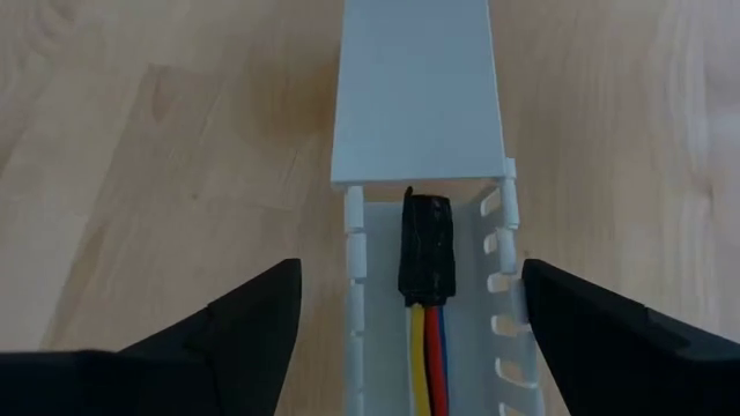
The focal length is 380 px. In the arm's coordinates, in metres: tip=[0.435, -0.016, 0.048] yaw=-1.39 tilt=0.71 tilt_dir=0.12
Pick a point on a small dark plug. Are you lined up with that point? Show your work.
Small dark plug: at (427, 250)
Going straight down, the gripper lands at: (408, 274)
Error right in the image ≈ 0.005 m
Error up in the image ≈ 0.007 m
Image right, in the arm's axes = (cos(yaw), sin(yaw)) = (cos(-1.39), sin(-1.39)) = (0.180, -0.984)
Image up, in the arm's axes = (-sin(yaw), cos(yaw)) = (0.984, 0.180)
Move = error right × image right + error up × image up = 0.005 × (0.180, -0.984) + 0.007 × (0.984, 0.180) = (0.008, -0.004) m
Target = tip + move = (0.435, -0.016) + (0.008, -0.004) = (0.443, -0.020) m
Distance to move = √(0.008² + (-0.004)²) = 0.009 m
Lined up (within 0.02 m)? 0.009 < 0.02, so yes
